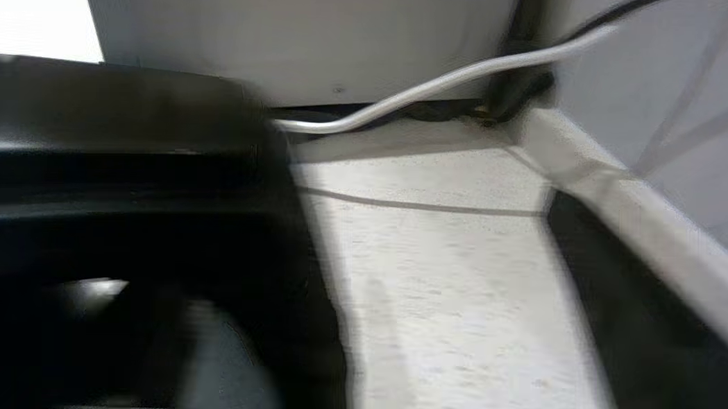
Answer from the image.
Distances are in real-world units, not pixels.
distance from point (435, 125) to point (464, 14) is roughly 11 cm
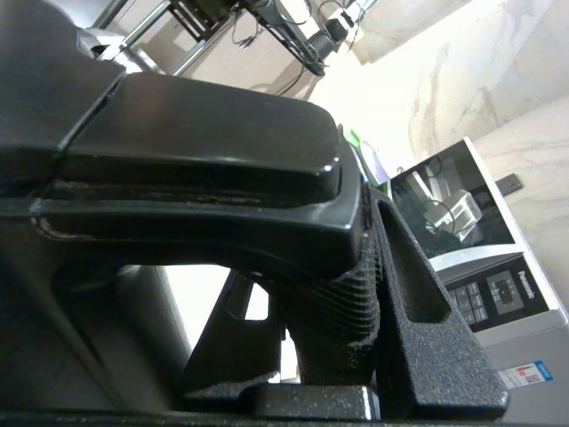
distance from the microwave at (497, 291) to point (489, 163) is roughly 87 cm
